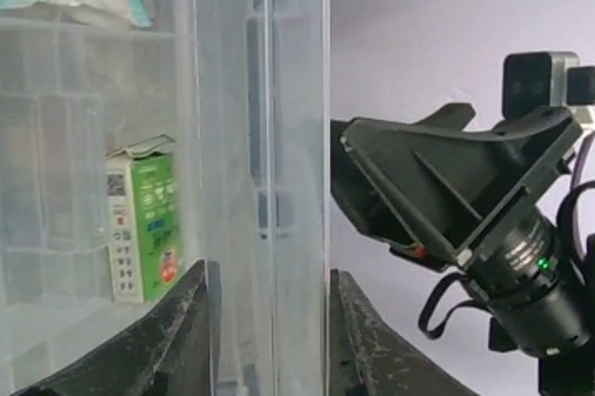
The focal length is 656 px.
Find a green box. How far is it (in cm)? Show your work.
Position in the image: (143, 215)
Endpoints: (139, 152), (147, 300)
Apparent size = √((147 − 139)² + (300 − 152)²) = 148 px
True size ≈ 5.7 cm
Distance = focal length × true size / apparent size = 656 × 5.7 / 148 = 25.3 cm
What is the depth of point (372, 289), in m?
0.858
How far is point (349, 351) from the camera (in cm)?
9.4
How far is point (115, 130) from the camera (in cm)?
23.1
